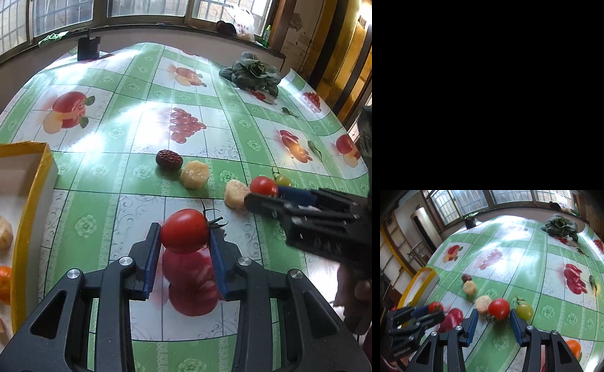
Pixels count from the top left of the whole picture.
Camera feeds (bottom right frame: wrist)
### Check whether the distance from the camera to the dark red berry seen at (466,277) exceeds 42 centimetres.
Nope

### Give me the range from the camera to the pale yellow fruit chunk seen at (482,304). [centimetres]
13.5 centimetres

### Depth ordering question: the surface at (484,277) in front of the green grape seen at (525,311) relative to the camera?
Nope

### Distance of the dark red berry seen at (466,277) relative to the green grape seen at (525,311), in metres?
0.137 metres

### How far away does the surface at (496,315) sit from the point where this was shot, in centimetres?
11.0 centimetres

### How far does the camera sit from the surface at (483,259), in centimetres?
23.3 centimetres

